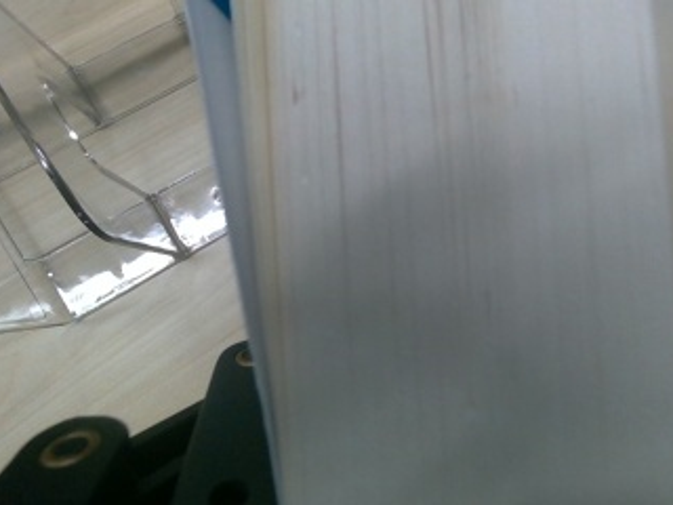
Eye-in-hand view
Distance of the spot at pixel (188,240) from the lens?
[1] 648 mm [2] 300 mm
[2]
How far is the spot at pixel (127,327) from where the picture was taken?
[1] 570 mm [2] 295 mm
[2]
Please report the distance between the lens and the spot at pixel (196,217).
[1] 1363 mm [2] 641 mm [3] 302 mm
[3]
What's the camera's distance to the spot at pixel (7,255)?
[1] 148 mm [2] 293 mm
[2]
